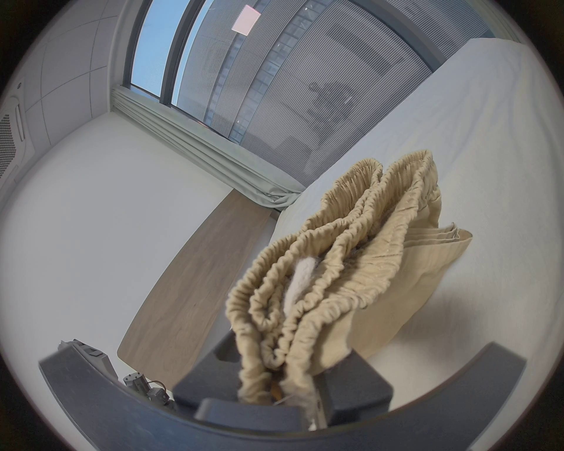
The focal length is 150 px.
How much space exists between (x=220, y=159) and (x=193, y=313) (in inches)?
42.14

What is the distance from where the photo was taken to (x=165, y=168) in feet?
3.508

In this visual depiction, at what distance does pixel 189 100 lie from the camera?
979mm

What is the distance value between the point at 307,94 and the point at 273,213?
0.945 metres

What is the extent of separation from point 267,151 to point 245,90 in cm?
50.0

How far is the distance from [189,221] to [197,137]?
0.666 meters

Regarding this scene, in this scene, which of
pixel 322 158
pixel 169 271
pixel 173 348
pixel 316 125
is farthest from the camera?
pixel 322 158

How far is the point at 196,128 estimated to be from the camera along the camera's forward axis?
98.3 centimetres

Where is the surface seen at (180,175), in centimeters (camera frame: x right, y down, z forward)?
(-85.9, -43.1, 111.5)

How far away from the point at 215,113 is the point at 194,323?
59.55 inches

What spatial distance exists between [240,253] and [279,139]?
883 millimetres

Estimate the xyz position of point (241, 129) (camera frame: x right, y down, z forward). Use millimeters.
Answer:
(-323, -777, 1083)

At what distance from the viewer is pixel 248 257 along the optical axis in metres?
1.030

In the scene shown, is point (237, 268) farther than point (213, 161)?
No

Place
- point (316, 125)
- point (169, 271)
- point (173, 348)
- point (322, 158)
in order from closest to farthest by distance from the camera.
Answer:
point (173, 348) → point (169, 271) → point (316, 125) → point (322, 158)

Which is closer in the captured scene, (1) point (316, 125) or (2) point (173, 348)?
(2) point (173, 348)

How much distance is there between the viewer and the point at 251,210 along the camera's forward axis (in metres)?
1.222

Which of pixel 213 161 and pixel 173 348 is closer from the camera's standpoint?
pixel 173 348

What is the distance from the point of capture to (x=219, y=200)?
1180mm

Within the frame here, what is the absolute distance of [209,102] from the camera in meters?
0.972

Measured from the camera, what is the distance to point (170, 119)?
36.61 inches

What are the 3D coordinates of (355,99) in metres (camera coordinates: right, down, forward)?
(0.466, -0.793, 0.721)

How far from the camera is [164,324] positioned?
60.2 cm
